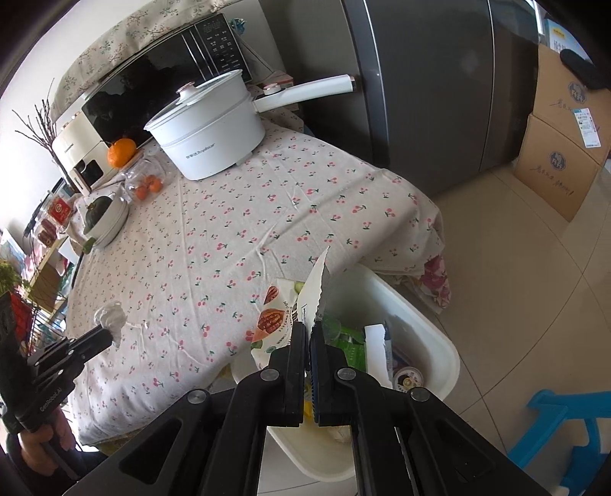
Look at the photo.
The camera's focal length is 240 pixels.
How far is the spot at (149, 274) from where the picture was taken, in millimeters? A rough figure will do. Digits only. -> 352
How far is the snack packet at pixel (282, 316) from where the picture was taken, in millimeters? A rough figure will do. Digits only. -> 165
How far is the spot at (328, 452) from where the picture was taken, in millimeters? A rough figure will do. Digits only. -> 246
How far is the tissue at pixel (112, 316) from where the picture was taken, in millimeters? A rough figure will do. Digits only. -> 164
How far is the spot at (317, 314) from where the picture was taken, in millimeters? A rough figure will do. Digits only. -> 123
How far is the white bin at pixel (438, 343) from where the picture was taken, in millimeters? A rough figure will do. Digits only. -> 234
